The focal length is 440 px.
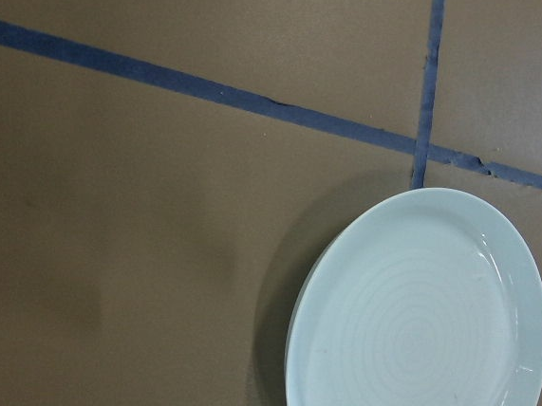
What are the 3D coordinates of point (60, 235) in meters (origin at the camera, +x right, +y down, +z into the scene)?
(-0.089, 0.014, 0.189)

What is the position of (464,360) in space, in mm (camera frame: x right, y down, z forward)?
(121, 99, 272)

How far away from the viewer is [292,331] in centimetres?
21.6

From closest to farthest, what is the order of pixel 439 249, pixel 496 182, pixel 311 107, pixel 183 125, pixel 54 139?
pixel 54 139 < pixel 183 125 < pixel 311 107 < pixel 439 249 < pixel 496 182

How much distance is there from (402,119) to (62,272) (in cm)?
19.6

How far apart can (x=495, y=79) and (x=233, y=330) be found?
9.17 inches

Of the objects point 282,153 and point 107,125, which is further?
point 282,153

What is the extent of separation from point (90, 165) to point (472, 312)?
23.7 cm

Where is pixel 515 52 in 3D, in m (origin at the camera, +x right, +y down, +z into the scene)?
(0.167, -0.103, 0.297)

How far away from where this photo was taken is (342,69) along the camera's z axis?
24.3cm

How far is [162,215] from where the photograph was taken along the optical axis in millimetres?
205

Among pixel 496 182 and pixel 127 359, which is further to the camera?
pixel 496 182

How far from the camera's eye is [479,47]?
0.929 ft

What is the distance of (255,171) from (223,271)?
0.05 m

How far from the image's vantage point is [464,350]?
27.3 centimetres

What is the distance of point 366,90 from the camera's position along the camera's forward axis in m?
0.25

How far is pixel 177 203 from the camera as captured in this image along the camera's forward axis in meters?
0.21

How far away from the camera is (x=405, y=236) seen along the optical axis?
0.25 metres

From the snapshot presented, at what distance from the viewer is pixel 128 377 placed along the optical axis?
0.20 m

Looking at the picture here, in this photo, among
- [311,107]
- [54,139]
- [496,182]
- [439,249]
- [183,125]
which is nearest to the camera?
[54,139]

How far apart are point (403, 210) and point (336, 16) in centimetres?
11.3

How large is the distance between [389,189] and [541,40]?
0.17m

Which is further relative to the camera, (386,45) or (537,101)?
(537,101)
